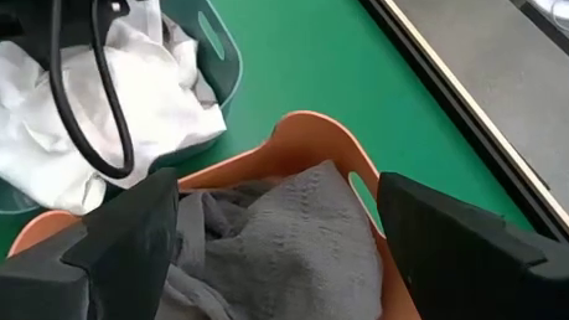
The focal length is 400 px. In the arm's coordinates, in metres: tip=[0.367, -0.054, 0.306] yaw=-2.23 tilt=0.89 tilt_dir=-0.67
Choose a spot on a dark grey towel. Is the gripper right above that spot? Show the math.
Dark grey towel: at (275, 277)
Spot straight below the gripper: (252, 292)
Error right in the image ≈ 0.016 m
Error up in the image ≈ 0.009 m
Image right, in the arm's axes = (cos(yaw), sin(yaw)) = (cos(-2.23), sin(-2.23)) = (-0.612, -0.790)
Image up, in the arm's axes = (-sin(yaw), cos(yaw)) = (0.790, -0.612)
Move = error right × image right + error up × image up = 0.016 × (-0.612, -0.790) + 0.009 × (0.790, -0.612) = (-0.003, -0.018) m
Goal = tip + move = (0.367, -0.054) + (-0.003, -0.018) = (0.364, -0.072) m
Length of the move = √((-0.003)² + (-0.018)²) = 0.018 m
Lined up (within 0.02 m)? 0.018 < 0.02, so yes
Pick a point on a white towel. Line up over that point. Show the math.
White towel: at (10, 122)
Spot straight below the gripper: (252, 292)
Error right in the image ≈ -0.203 m
Error up in the image ≈ 0.127 m
Image right, in the arm's axes = (cos(yaw), sin(yaw)) = (cos(-2.23), sin(-2.23)) = (-0.612, -0.790)
Image up, in the arm's axes = (-sin(yaw), cos(yaw)) = (0.790, -0.612)
Move = error right × image right + error up × image up = -0.203 × (-0.612, -0.790) + 0.127 × (0.790, -0.612) = (0.225, 0.083) m
Goal = tip + move = (0.367, -0.054) + (0.225, 0.083) = (0.592, 0.029) m
Length of the move = √(0.225² + 0.083²) = 0.240 m
Already lined up (within 0.02 m)? 0.240 ≥ 0.02, so no
